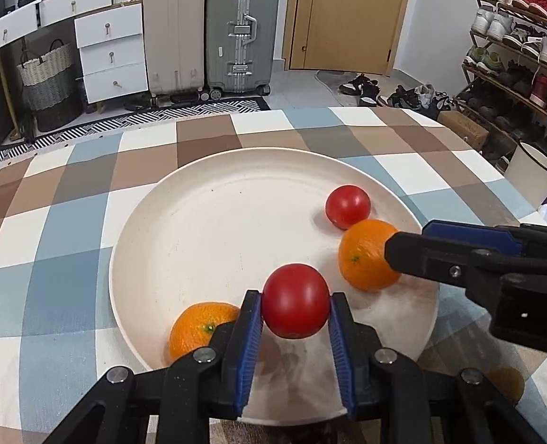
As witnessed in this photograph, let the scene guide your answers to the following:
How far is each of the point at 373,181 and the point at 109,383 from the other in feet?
0.84

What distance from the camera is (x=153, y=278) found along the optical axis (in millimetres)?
207

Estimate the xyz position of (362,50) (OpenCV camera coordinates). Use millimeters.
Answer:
(780, -1567, 2230)

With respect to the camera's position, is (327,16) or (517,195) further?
(327,16)

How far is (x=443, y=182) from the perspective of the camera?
33.6 centimetres

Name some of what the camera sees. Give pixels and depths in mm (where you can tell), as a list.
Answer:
- desk [43, 235]
- red tomato [296, 300]: 113 mm
- cream plate [209, 212]: 257 mm

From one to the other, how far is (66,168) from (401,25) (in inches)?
112.84

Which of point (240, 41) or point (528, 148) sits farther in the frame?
point (240, 41)

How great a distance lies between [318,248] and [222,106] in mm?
1627

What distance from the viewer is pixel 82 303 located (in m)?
0.19

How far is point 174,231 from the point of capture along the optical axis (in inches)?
9.42

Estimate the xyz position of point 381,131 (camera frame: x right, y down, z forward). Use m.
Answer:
(0.165, -0.141, 0.413)

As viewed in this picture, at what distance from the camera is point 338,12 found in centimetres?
191.9

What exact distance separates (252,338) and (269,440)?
0.328 ft

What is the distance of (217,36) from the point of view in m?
1.41

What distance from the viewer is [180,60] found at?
1.47m

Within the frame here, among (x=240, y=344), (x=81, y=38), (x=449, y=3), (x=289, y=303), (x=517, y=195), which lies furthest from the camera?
(x=449, y=3)

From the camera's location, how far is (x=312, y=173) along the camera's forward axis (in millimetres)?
291
